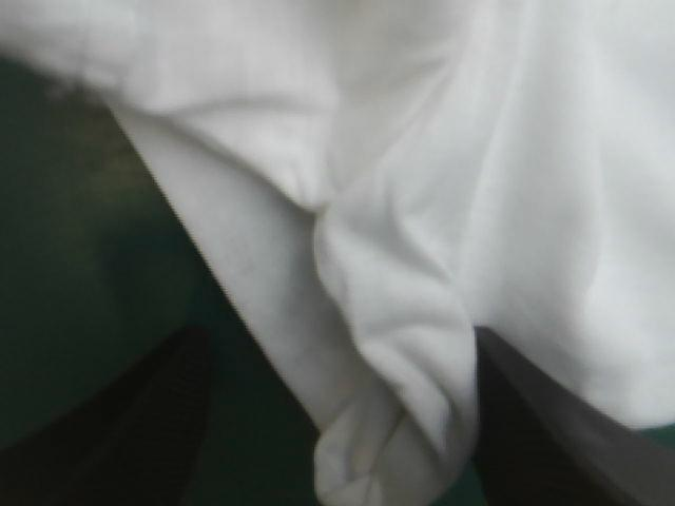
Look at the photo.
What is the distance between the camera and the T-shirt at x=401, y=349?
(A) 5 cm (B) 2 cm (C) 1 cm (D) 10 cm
(D) 10 cm
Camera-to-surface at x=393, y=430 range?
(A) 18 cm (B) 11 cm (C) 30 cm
(B) 11 cm
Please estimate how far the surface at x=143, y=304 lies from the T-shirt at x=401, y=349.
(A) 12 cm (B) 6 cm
(B) 6 cm
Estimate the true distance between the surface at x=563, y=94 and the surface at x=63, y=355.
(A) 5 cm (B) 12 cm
(B) 12 cm
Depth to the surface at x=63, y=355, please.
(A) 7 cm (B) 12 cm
(B) 12 cm
